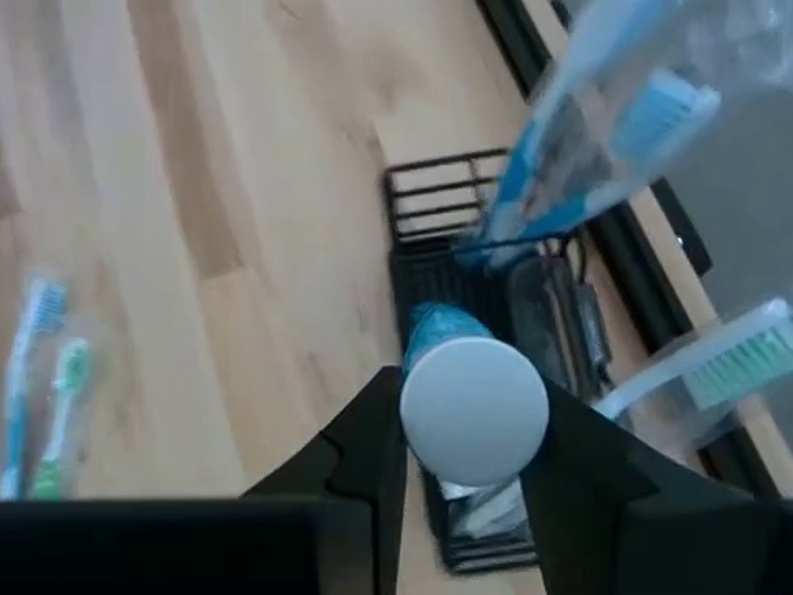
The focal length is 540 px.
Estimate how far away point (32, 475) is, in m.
0.284
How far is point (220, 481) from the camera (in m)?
0.281
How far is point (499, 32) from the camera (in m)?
0.343
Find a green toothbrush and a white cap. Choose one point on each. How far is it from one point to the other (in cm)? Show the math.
Green toothbrush: pixel (73, 357), depth ≈ 29.1 cm
White cap: pixel (473, 405), depth ≈ 7.9 cm
Difference in the image plane ≈ 19.4 cm
Depth difference = 29.1 - 7.9 = 21.2 cm
Straight-line distance = √(difference in the image plane² + depth difference²) = √(19.4² + 21.2²) = 28.7 cm
